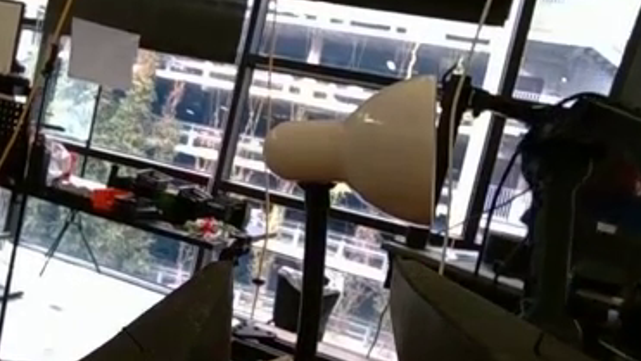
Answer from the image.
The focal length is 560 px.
how much behind the point at [313, 177] is the point at [149, 145]
a: 143.6 centimeters b: 291.7 centimeters
b

distance from camera to the point at [436, 6]?
a: 144.0 centimeters b: 307.9 centimeters
b

For the point at [422, 145] and the point at [23, 44], which is farther from the camera?
a: the point at [422, 145] b: the point at [23, 44]
b

What's the length of the vector from the point at [558, 285] to the point at [310, 311]?
a: 3.8 centimeters b: 7.9 centimeters c: 16.5 centimeters d: 34.5 centimeters
d

Could you estimate how far the point at [310, 311] is from the camera?
a: 32.7 centimeters b: 12.1 centimeters c: 53.7 centimeters d: 19.9 centimeters
c

Using depth, how far is the point at [313, 177] from the point at [149, 145]?
a: 311.5 centimeters b: 131.4 centimeters c: 202.3 centimeters
a

What's the camera depth reading for the point at [558, 285]?
a: 71.5 centimeters b: 44.8 centimeters
a

How far are the point at [436, 6] and the point at [23, 44] from each other?
a: 360.5 centimeters b: 742.9 centimeters c: 251.1 centimeters d: 517.5 centimeters
c

